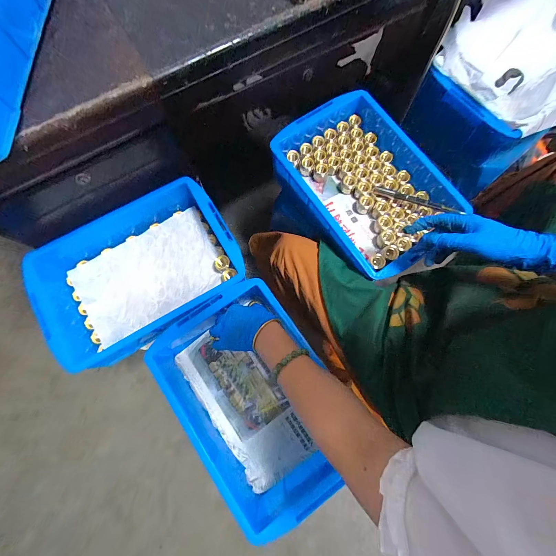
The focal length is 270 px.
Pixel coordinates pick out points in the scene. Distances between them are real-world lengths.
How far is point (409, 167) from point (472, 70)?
0.644 feet

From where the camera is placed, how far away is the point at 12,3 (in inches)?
11.10

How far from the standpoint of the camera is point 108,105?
31.1cm

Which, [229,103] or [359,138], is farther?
[359,138]

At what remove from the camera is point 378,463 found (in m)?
0.27

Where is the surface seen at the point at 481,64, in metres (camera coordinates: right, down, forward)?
(0.447, -0.469, 0.598)

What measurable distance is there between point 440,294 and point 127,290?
0.59 m

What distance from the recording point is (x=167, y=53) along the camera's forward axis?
0.32 m

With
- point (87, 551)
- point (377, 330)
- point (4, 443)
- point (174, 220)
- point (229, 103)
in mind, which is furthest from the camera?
point (4, 443)

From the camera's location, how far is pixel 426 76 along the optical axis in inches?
22.38

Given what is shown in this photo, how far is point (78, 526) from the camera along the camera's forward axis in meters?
0.82

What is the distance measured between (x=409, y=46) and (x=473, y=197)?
38.3 centimetres

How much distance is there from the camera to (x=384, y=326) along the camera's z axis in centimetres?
44.3

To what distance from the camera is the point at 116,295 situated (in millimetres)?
552

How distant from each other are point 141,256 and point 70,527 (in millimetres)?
889

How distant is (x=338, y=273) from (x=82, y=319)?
0.51 m

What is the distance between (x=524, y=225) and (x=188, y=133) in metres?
0.67

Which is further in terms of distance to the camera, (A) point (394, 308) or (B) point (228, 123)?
(B) point (228, 123)

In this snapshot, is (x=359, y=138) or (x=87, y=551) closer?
(x=359, y=138)

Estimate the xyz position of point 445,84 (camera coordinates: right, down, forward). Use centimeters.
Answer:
(34.4, -39.8, 55.9)

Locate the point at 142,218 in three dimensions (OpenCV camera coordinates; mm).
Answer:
(-296, -129, 595)

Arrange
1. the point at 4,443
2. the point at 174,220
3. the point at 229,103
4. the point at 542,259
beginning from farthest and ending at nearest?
the point at 4,443, the point at 174,220, the point at 229,103, the point at 542,259

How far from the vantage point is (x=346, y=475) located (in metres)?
0.28
